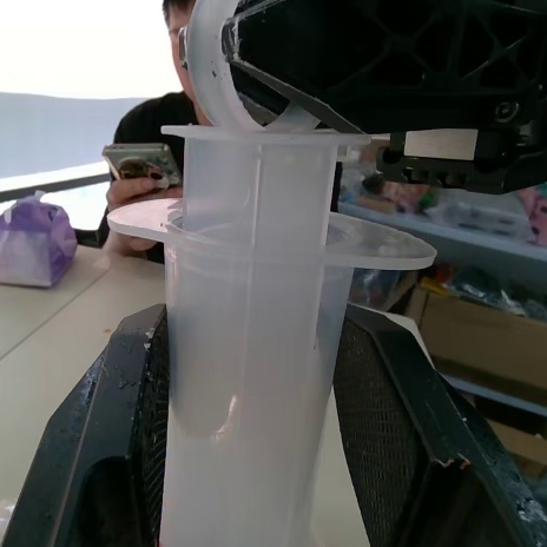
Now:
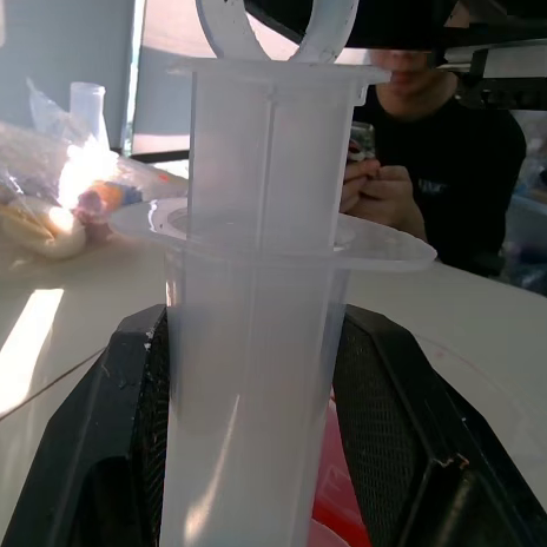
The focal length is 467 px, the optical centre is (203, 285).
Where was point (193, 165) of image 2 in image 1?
moved
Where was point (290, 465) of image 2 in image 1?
moved
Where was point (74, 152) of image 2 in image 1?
out of view
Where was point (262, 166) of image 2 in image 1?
moved
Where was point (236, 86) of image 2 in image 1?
moved
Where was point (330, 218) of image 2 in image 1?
moved
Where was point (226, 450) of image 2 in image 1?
moved
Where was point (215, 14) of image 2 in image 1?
moved
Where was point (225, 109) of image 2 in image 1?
moved
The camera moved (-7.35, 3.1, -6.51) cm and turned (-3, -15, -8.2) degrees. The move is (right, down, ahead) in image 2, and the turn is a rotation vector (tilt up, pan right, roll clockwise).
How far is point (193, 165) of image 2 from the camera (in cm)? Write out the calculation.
Match in image 1: it moved, so can't triangulate
Depth ≈ 8.6 cm
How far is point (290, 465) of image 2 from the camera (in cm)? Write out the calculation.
Match in image 1: it moved, so can't triangulate
Depth ≈ 9.9 cm
